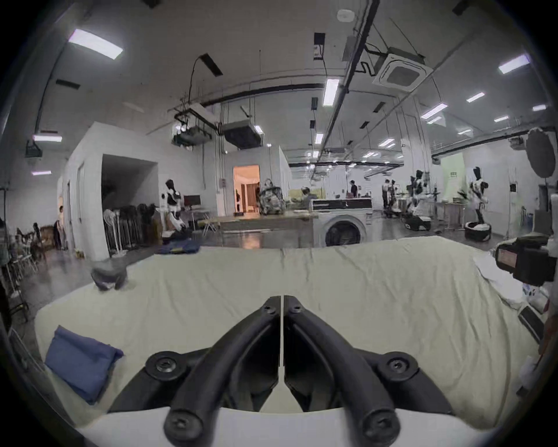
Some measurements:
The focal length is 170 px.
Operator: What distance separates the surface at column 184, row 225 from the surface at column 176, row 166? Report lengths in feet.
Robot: 9.1 feet.
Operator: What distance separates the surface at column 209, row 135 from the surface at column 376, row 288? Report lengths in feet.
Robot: 22.6 feet.
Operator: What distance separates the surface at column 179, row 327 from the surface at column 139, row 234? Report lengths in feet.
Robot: 16.8 feet.
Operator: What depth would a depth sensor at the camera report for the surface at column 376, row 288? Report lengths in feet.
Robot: 1.5 feet.
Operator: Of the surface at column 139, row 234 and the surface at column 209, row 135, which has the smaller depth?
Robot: The surface at column 139, row 234.
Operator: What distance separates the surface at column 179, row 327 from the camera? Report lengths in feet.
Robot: 1.0 feet.
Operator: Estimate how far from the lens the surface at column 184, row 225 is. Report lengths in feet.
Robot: 11.6 feet.
